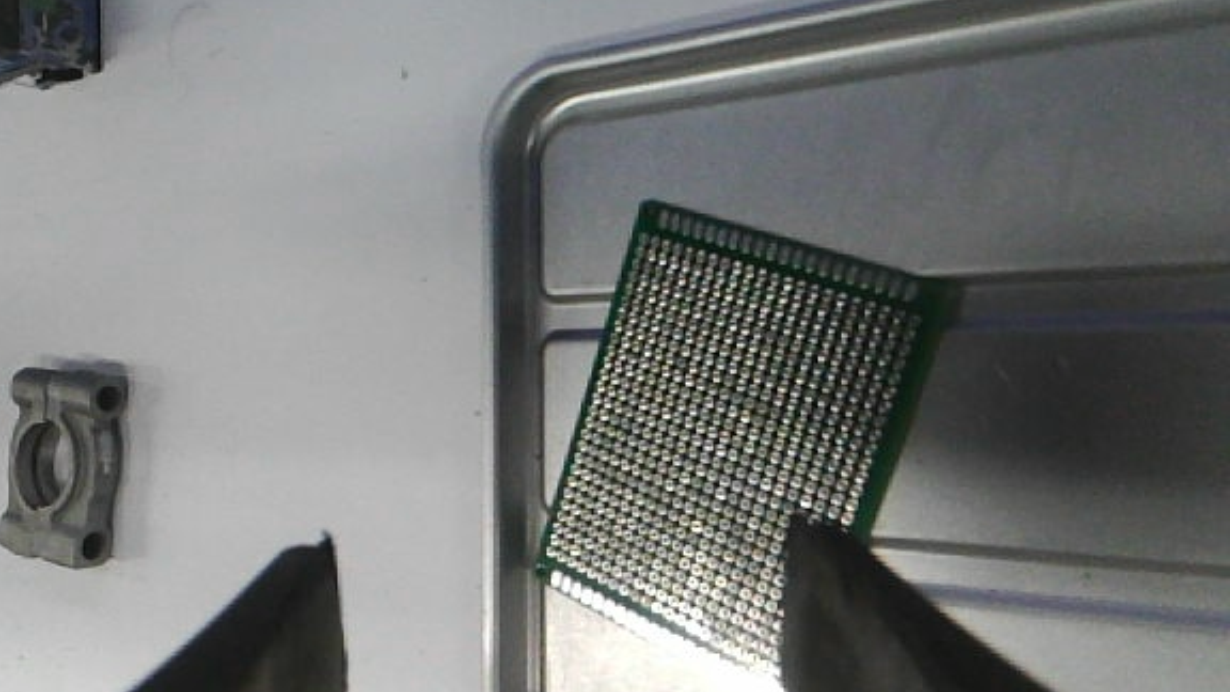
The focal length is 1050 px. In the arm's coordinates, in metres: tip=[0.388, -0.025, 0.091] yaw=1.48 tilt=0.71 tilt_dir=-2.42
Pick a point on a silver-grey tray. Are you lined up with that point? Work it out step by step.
Silver-grey tray: pixel (1013, 131)
Spot straight below the gripper: (815, 542)
Offset right in the image ≈ 0.037 m
Offset up in the image ≈ 0.068 m
Image right, in the arm's axes = (cos(yaw), sin(yaw)) = (cos(1.48), sin(1.48)) = (0.091, 0.996)
Image up, in the arm's axes = (-sin(yaw), cos(yaw)) = (-0.996, 0.091)
Move = offset right × image right + offset up × image up = 0.037 × (0.091, 0.996) + 0.068 × (-0.996, 0.091) = (-0.064, 0.043) m
New position = tip + move = (0.388, -0.025) + (-0.064, 0.043) = (0.324, 0.018) m
Length of the move = √((-0.064)² + 0.043²) = 0.077 m
Lined up (within 0.02 m)? 0.077 ≥ 0.02, so no
